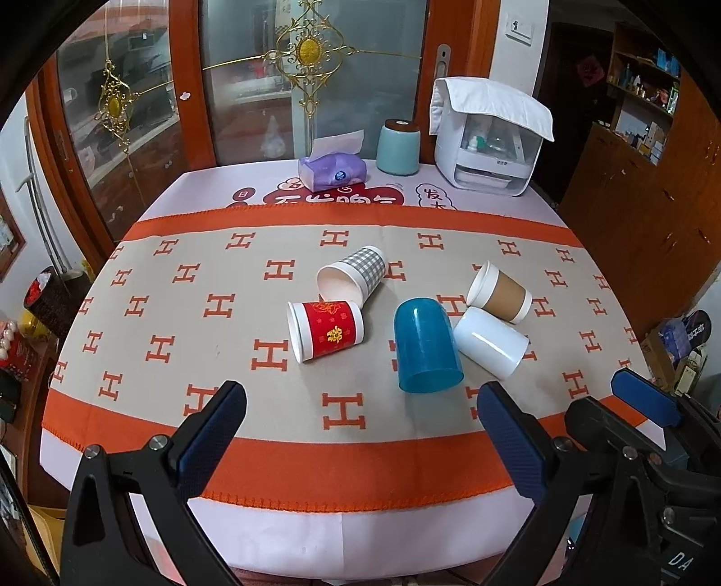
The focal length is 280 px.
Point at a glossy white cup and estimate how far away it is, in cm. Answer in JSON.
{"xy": [484, 338], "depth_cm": 30.9}
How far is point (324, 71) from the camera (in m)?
0.543
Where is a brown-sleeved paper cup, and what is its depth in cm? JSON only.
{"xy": [494, 291], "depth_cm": 35.0}
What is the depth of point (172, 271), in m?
0.417
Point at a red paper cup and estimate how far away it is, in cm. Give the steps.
Pixel: (321, 328)
Edge pixels: (322, 302), (330, 353)
Size in pixels = √((330 − 322)² + (353 − 302)²) = 52 px
True size ≈ 5.9 cm
Depth = focal length × true size ÷ size in pixels = 280 × 5.9 ÷ 52 = 31.8 cm
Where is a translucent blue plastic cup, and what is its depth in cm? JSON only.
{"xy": [426, 353], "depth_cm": 28.8}
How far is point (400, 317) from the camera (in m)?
0.331
